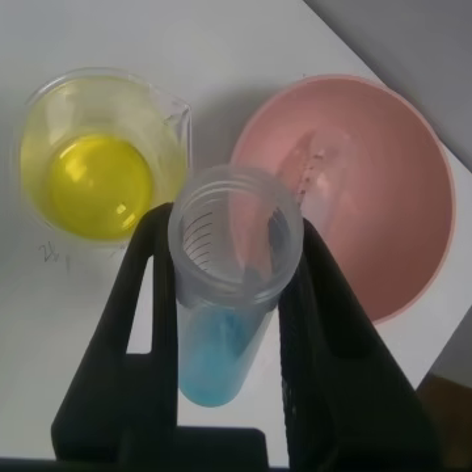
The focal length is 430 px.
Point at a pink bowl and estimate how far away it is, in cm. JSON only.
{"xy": [338, 117], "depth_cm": 27.4}
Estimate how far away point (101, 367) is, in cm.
7.7
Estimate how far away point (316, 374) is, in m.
0.076
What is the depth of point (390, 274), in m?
0.278
